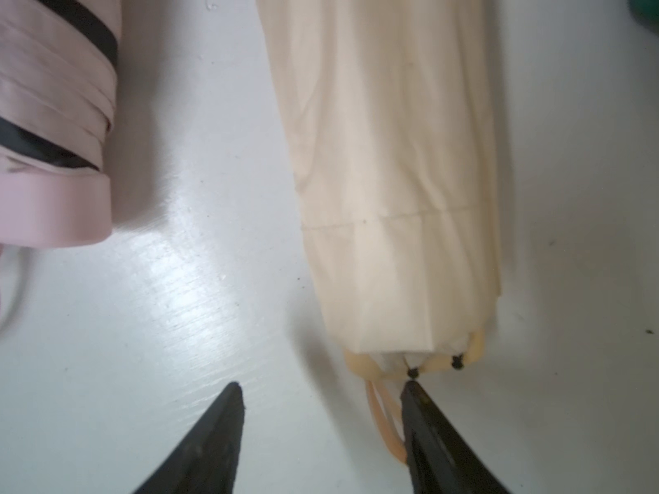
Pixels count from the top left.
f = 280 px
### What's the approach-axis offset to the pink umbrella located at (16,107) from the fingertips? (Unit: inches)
0.9 inches.

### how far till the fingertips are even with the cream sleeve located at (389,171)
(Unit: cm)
1.3 centimeters.

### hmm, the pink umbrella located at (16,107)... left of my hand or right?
Left.

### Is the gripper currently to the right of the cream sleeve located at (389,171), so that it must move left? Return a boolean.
False

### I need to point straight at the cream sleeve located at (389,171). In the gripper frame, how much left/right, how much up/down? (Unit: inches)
Right 0.7 inches, up 2.8 inches.

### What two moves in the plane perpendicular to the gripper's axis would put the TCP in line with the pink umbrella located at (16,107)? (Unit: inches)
Left 3.5 inches, up 3.3 inches.

